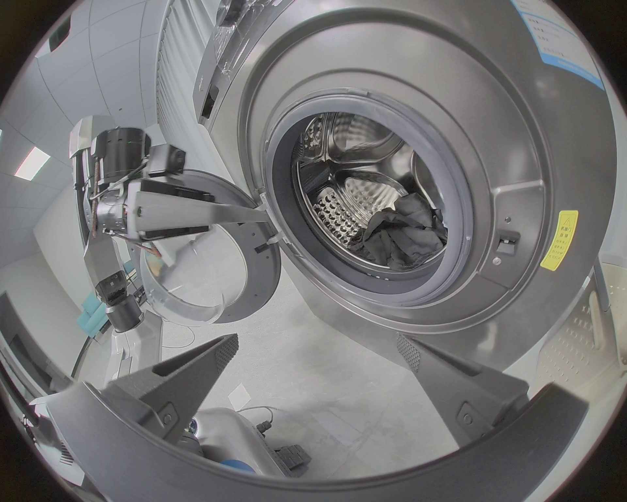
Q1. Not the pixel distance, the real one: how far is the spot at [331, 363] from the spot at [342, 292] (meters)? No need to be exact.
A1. 0.30 m

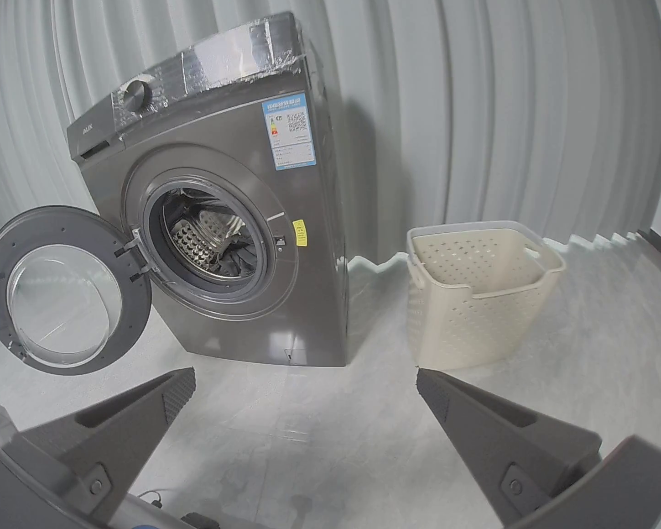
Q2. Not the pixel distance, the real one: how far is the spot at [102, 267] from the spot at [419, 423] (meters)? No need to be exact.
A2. 0.88 m

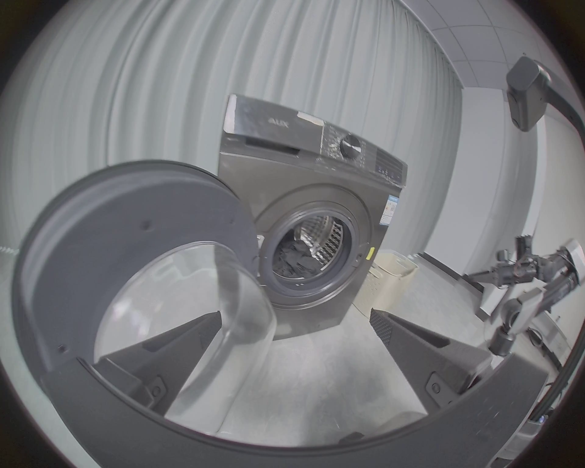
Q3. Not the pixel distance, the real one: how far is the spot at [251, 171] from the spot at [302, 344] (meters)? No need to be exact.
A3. 0.74 m

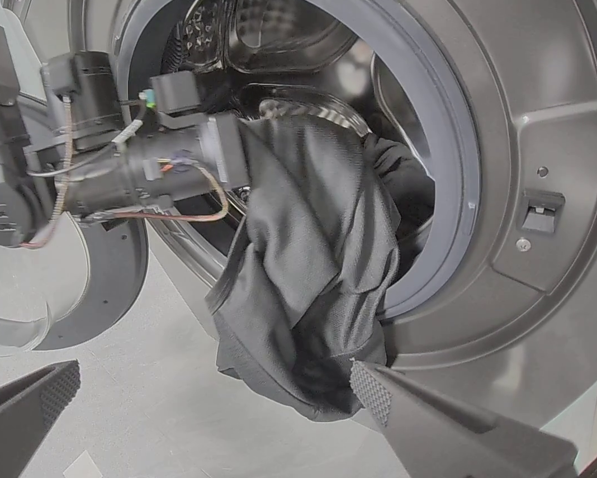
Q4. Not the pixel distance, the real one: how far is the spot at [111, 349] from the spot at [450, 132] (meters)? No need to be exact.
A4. 0.87 m

